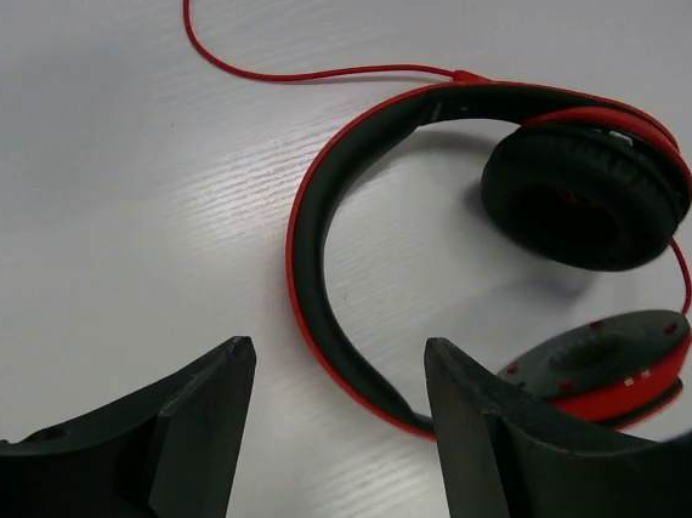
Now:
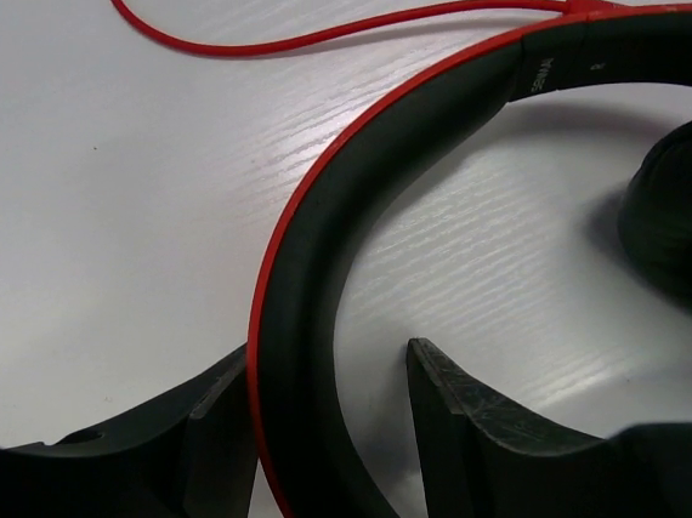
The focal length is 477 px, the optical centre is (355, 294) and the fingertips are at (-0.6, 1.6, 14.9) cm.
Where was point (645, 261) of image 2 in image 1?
[495, 213]
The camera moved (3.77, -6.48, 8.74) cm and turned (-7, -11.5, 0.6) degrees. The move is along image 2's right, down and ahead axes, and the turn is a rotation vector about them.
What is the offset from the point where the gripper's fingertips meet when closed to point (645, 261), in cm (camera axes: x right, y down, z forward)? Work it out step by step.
In image 1: (495, 213)
Lens distortion: small
Without the rotation = (495, 213) rotated by (7, 11.5, -0.6) degrees = (612, 139)
Shift in y = 139 - 261 = -122 px
Pixels from centre = 139 - 294 = -155 px
Depth = (focal length * move down - pixels from centre * move ahead) / shift = (477 * (-6.48) - (-155) * 8.74) / (-122) = (-3090.96 - (-1354.7)) / (-122) = -1736.26 / (-122) = 14.2 cm
Right of the camera = (x - centre x) * depth / focal length = (645 - 355) * 14.2 / 477 = 8.6 cm
Down from the camera = (y - centre y) * depth / focal length = (261 - 294) * 14.2 / 477 = -1.0 cm
Offset = (right, down, depth) - fingertips = (8.6, -1.0, 14.2) - (-0.6, 1.6, 14.9) = (9.2, -2.6, -0.7) cm
Between the fingers? no
